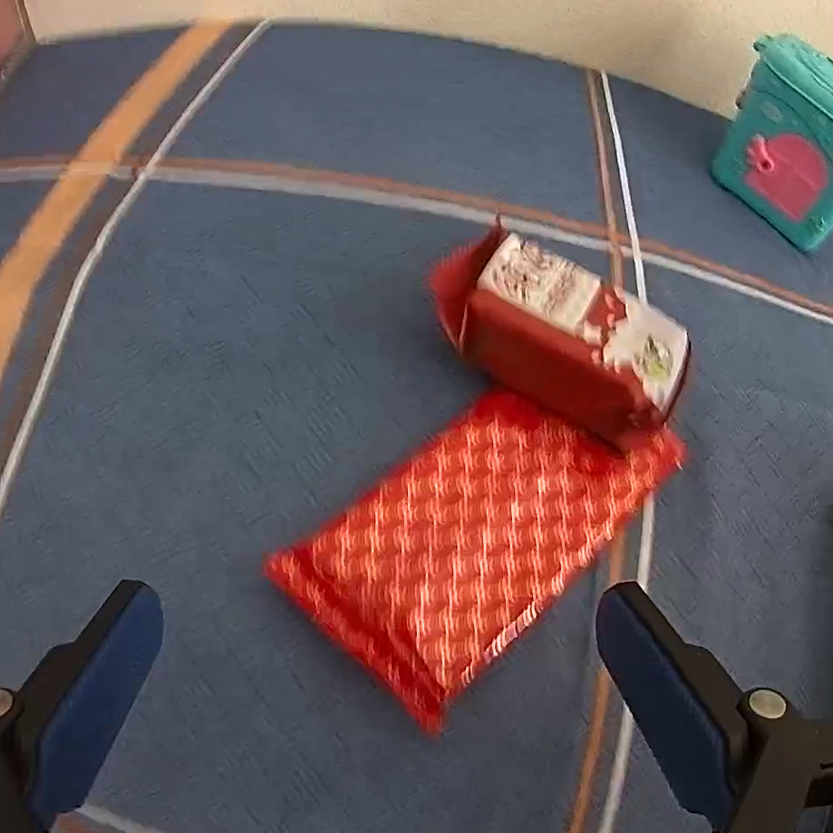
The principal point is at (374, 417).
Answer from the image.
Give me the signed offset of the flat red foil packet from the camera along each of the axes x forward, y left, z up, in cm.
14.1, -2.6, -3.1
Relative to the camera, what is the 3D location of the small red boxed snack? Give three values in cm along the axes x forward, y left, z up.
14.1, -5.2, 2.4
